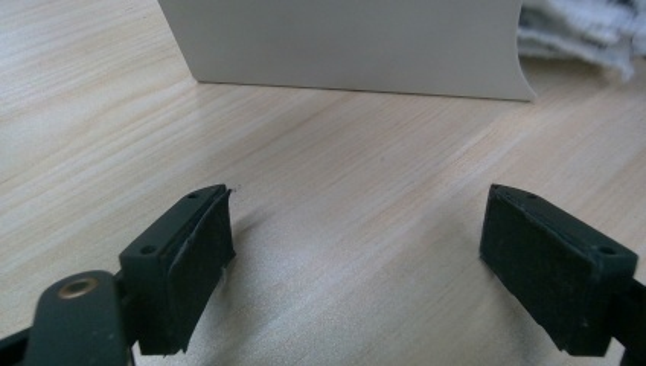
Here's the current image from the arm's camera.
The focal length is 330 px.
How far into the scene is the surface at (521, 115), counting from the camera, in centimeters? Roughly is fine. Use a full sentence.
The depth of the surface at (521, 115) is 13 centimeters.
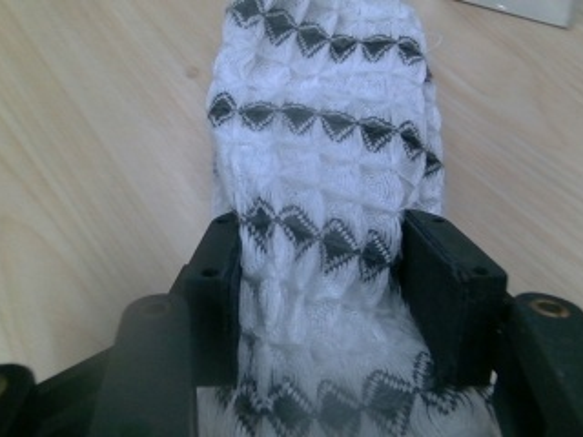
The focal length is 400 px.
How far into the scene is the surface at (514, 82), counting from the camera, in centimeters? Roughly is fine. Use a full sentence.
The depth of the surface at (514, 82) is 15 centimeters.
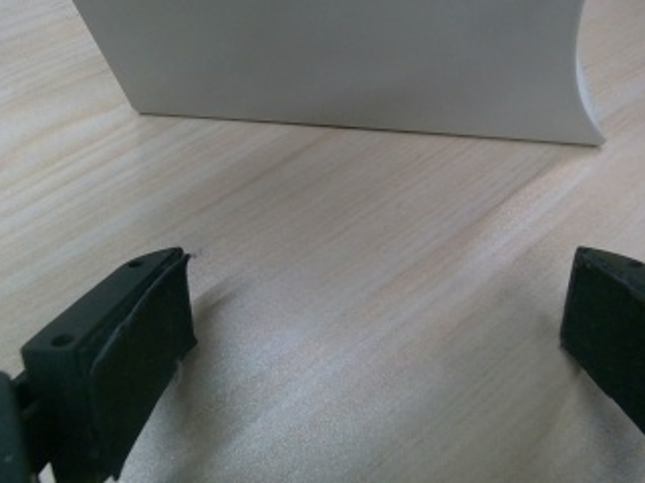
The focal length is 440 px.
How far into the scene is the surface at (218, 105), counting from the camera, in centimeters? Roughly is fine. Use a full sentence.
The depth of the surface at (218, 105) is 13 centimeters.
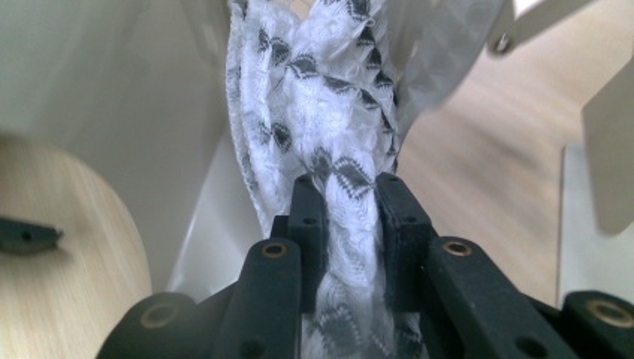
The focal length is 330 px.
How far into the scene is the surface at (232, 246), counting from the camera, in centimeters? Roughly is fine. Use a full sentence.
The depth of the surface at (232, 246) is 15 centimeters.
